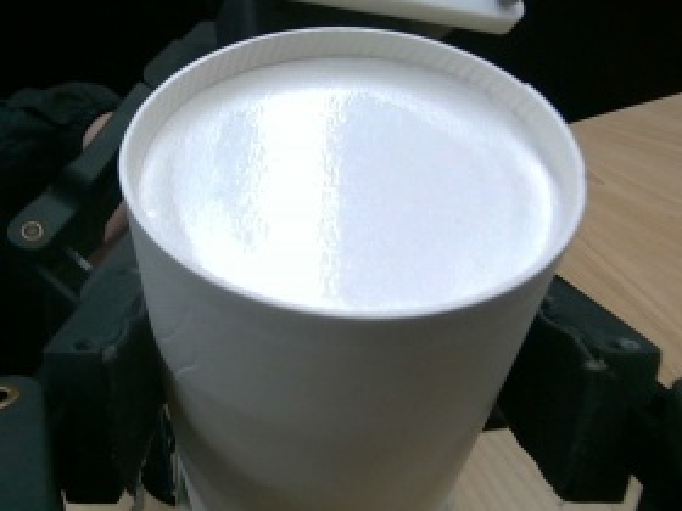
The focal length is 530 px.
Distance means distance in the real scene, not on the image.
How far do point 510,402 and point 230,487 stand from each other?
0.047 metres

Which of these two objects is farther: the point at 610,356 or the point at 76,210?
the point at 76,210

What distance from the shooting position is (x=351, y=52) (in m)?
0.080

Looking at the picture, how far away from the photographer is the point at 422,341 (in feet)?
0.184

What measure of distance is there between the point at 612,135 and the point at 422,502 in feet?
1.634

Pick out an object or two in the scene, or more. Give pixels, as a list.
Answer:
- cup (351, 290)

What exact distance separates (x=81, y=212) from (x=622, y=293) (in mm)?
288

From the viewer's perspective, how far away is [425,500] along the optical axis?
0.085m

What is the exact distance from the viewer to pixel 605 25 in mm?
897

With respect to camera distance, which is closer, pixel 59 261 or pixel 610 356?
pixel 610 356

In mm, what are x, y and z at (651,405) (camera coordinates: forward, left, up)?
(71, -39, -19)

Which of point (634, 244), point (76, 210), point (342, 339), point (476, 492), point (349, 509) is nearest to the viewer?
point (342, 339)

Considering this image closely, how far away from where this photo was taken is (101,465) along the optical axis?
6.6 cm

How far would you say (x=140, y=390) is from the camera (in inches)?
2.87

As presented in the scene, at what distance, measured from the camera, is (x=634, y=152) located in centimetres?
46.6

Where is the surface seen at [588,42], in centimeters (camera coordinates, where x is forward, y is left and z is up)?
(90.3, -39.3, 34.2)

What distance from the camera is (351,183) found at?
0.216 ft

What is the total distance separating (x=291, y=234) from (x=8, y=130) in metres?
0.288
